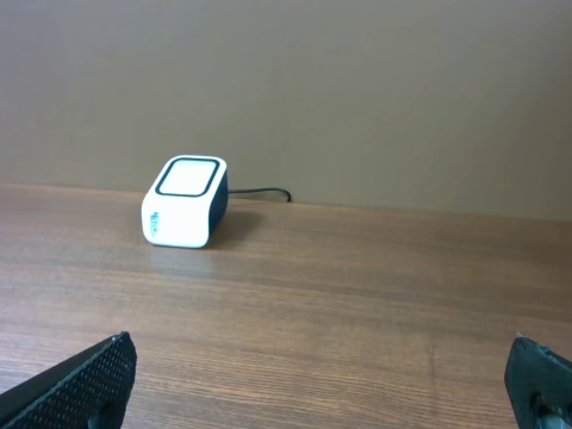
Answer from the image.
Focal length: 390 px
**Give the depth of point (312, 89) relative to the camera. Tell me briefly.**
Roughly 56.5 cm.

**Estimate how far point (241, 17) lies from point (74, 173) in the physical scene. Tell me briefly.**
Estimated: 40.2 cm.

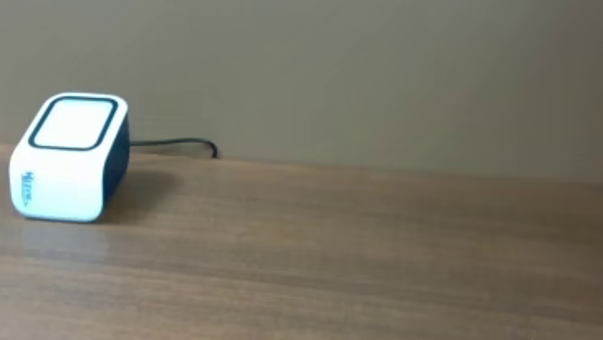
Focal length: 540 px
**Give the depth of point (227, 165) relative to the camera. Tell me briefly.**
Roughly 62.1 cm.

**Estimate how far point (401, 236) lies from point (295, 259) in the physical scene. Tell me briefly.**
Estimated: 10.9 cm.

